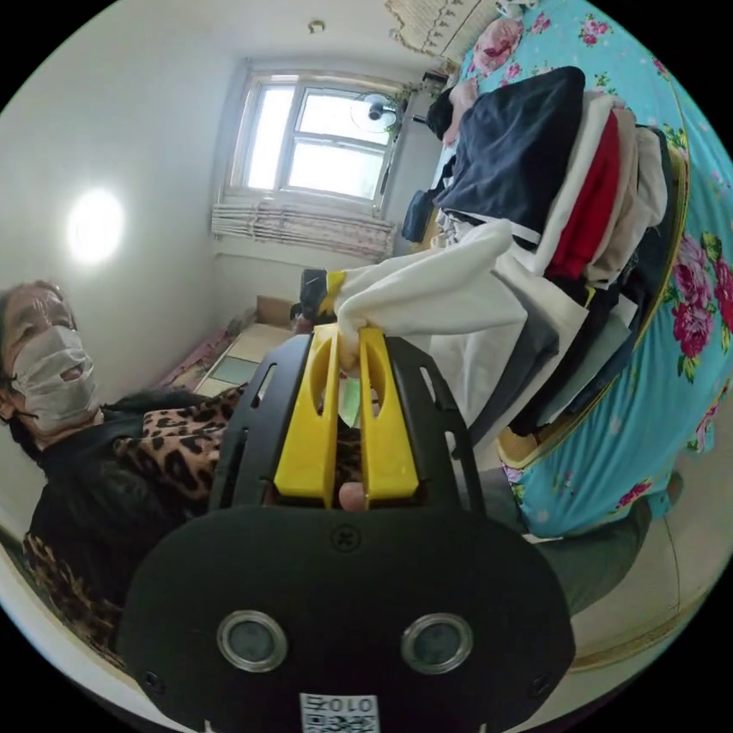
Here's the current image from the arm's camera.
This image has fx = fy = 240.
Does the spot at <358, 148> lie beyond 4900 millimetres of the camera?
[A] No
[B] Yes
A
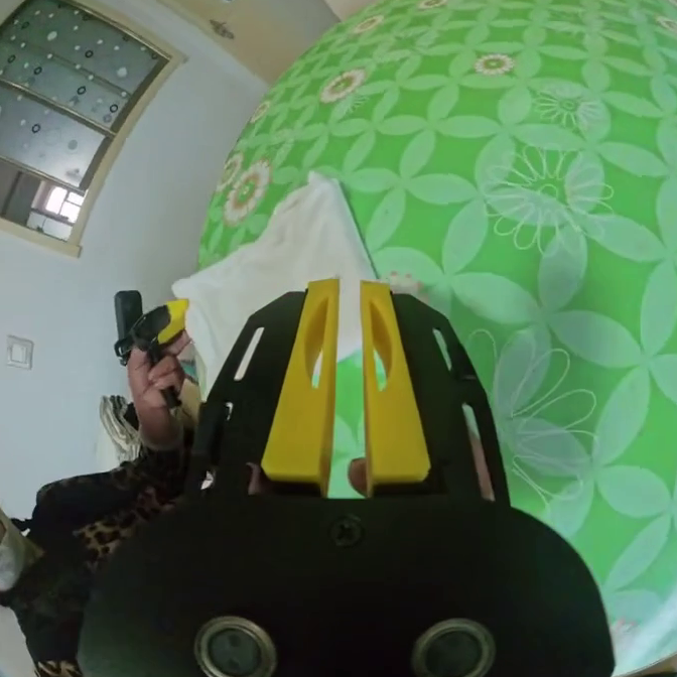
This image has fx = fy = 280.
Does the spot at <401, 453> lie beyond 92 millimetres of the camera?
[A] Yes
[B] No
B
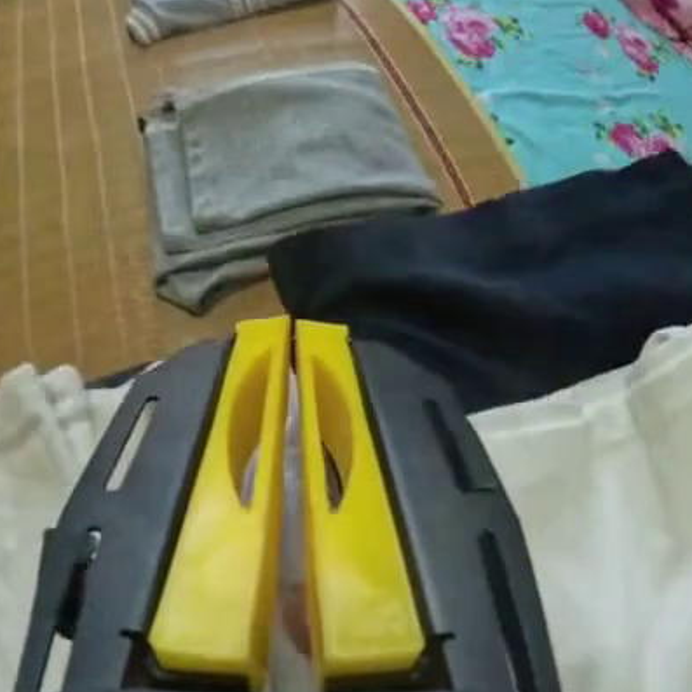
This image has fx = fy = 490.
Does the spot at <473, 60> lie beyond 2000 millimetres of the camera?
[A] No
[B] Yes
A
